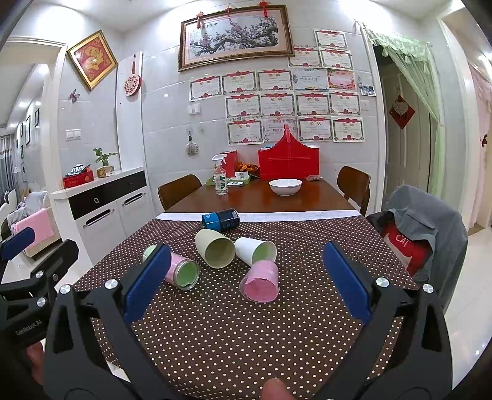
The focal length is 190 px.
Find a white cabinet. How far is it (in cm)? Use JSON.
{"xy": [112, 205], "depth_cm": 120.3}
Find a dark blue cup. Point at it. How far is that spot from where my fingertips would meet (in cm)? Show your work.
Where the fingertips would meet: at (248, 242), depth: about 12.9 cm
Dark blue cup: at (221, 219), depth: about 59.0 cm
Ahead = object depth - fingertip depth = 59.0 - 12.9 = 46.1 cm
Right of the fingertips: about -8.1 cm
Down from the fingertips: about 5.6 cm
Total distance = sqrt(ahead^2 + right^2 + down^2) = sqrt(46.1^2 + (-8.1)^2 + 5.6^2) = 47.1 cm
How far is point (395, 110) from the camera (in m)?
1.67
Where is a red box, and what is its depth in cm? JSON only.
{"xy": [288, 163], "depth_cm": 125.9}
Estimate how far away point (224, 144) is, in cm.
150.0
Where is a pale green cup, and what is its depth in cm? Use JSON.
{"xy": [215, 248], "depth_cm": 46.2}
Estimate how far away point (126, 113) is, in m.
1.51
